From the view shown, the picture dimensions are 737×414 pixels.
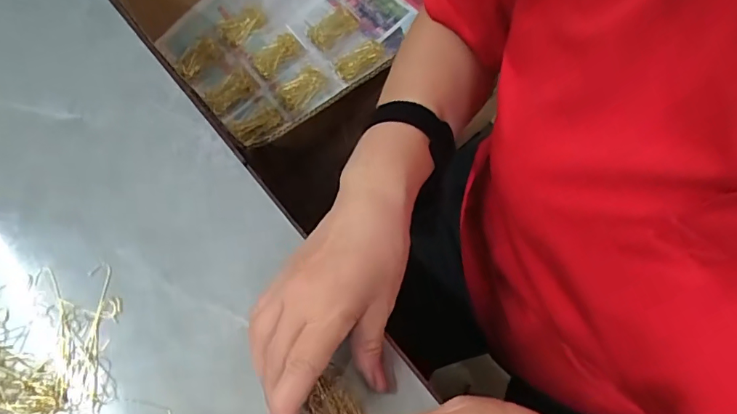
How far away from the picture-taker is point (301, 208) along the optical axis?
62.2 cm

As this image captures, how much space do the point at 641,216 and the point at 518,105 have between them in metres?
0.10

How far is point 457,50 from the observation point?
352 mm

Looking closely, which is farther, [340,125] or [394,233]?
[340,125]

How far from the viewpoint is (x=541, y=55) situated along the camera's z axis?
0.872 feet

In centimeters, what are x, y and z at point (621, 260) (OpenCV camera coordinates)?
(13.2, 2.8, 25.2)

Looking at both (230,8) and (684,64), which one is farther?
(230,8)

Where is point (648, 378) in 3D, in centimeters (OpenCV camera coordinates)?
(16.1, 9.9, 27.7)

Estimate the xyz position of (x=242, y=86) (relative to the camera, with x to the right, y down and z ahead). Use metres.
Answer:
(-0.179, -0.172, 0.686)

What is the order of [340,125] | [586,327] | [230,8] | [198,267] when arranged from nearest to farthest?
1. [586,327]
2. [198,267]
3. [340,125]
4. [230,8]

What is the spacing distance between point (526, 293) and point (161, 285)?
26.6 centimetres

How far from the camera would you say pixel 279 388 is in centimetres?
26.5

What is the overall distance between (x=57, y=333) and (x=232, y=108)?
1.351ft

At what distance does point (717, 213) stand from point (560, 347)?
0.630ft

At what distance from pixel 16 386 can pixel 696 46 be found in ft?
1.42

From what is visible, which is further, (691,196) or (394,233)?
(394,233)

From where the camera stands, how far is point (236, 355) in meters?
0.33

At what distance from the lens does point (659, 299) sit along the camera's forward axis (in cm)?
24.7

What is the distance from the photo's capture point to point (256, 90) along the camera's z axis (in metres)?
0.68

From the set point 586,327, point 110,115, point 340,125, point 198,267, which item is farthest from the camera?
point 340,125

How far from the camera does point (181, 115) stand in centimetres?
39.4

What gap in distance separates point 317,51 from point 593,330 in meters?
0.54

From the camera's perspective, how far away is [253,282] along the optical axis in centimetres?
34.0
